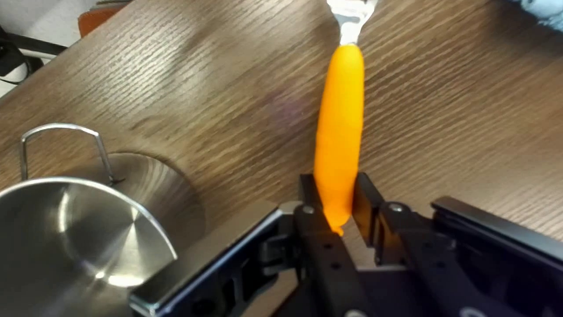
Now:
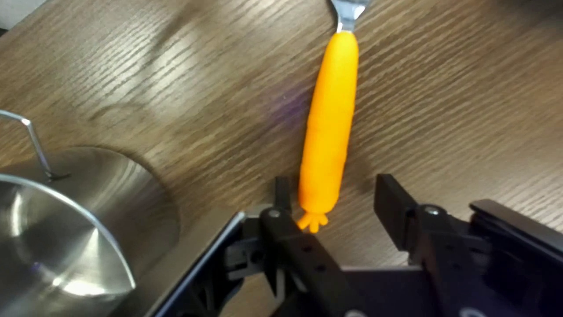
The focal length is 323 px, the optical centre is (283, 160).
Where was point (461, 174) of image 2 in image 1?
[456, 184]
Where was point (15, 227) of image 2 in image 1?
[61, 223]
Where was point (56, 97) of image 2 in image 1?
[102, 109]
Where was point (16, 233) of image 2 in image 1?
[61, 229]
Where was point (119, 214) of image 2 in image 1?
[161, 213]
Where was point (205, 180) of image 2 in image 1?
[229, 185]
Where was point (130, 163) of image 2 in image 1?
[165, 168]
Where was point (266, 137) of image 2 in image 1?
[285, 148]
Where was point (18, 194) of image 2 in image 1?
[65, 194]
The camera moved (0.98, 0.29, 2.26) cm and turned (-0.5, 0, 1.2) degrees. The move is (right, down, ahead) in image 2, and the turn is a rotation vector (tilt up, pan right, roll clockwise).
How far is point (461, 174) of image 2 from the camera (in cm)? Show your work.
Same point in image 1: (456, 184)
Lens distortion: small
Without the rotation = (456, 184) rotated by (0.5, 0, -1.2) degrees = (456, 178)
Parallax in x = 456 − 461 = -5 px, too small to triangulate
Depth ≈ 17.9 cm
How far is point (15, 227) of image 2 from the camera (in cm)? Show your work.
Same point in image 1: (61, 223)
Lens distortion: small
Without the rotation = (61, 223) rotated by (0.5, 0, -1.2) degrees = (63, 225)
Parallax in x = 63 − 15 = 48 px
Pixels from centre = 63 − 283 = -220 px
Depth = (focal length × move right − pixels from centre × move ahead) ÷ parallax = (323 × 0.98 − (-220) × 2.26) ÷ 48 = (316.54 − (-497.2)) ÷ 48 = 813.74 ÷ 48 = 17.0 cm
